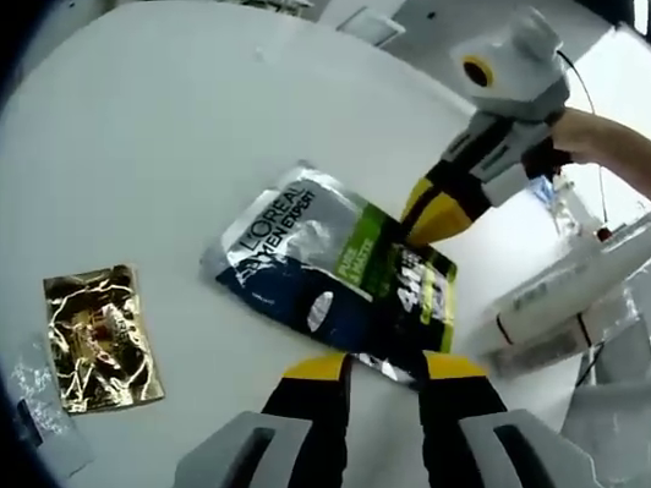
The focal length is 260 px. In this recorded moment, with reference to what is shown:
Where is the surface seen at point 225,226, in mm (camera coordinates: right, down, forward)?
(-58, -10, 141)

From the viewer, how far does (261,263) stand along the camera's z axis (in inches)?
5.41

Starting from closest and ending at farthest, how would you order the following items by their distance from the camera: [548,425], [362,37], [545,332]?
[545,332]
[548,425]
[362,37]

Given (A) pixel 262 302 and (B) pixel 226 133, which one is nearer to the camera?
(A) pixel 262 302

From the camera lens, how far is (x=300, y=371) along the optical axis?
92 millimetres

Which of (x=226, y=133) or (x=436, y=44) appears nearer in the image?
(x=226, y=133)

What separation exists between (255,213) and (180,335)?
0.08 m

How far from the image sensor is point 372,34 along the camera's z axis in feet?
2.98

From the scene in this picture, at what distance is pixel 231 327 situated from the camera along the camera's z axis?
0.371ft

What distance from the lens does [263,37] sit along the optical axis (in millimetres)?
369

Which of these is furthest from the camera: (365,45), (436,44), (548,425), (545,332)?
(436,44)

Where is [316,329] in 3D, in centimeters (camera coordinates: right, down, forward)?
(-0.6, 4.3, 12.7)

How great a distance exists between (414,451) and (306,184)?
189mm

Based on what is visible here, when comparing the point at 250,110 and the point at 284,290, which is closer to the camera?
the point at 284,290

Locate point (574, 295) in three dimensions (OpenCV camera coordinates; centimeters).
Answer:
(13.9, 3.1, 9.4)

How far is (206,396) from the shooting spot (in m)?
0.09

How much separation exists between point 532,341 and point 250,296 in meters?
0.18

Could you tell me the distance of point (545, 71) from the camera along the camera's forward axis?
0.298ft

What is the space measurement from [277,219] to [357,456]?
14.0 cm

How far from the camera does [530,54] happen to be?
0.09 metres

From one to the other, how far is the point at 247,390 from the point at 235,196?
0.11 metres

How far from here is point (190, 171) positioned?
150 millimetres
